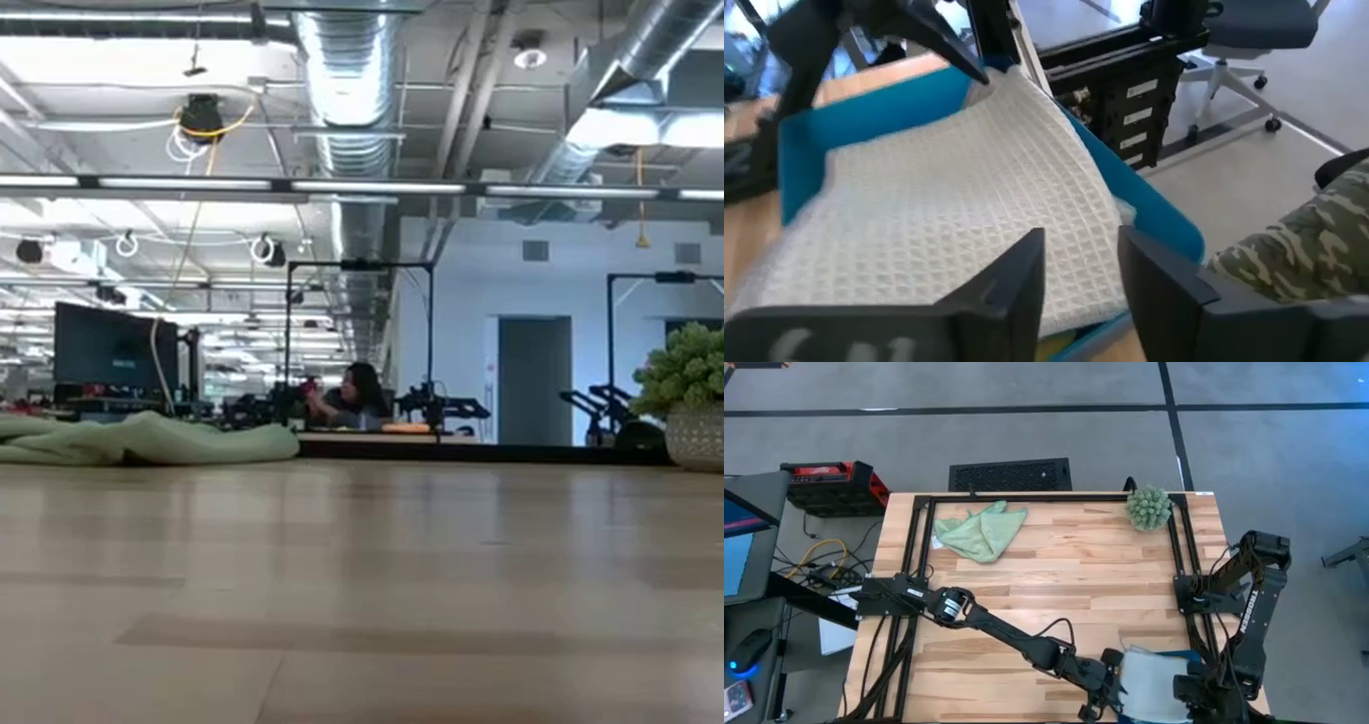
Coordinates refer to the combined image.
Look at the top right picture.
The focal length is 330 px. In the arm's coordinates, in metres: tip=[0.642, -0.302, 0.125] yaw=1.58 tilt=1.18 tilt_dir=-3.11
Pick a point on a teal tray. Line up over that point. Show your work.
Teal tray: pixel (875, 114)
Where the gripper would land: (1081, 360)
Error right in the image: about -0.161 m
Error up in the image: about 0.175 m
Image right, in the arm's axes = (cos(yaw), sin(yaw)) = (cos(1.58), sin(1.58)) = (-0.009, 1.000)
Image up, in the arm's axes = (-sin(yaw), cos(yaw)) = (-1.000, -0.009)
Move = error right * image right + error up * image up = -0.161 * (-0.009, 1.000) + 0.175 * (-1.000, -0.009) = (-0.174, -0.163) m
Goal = tip + move = (0.642, -0.302) + (-0.174, -0.163) = (0.468, -0.465) m
Distance to move = sqrt((-0.174)^2 + (-0.163)^2) = 0.238 m
Lined up to begin with (within 0.02 m)? 0.238 >= 0.02, so no
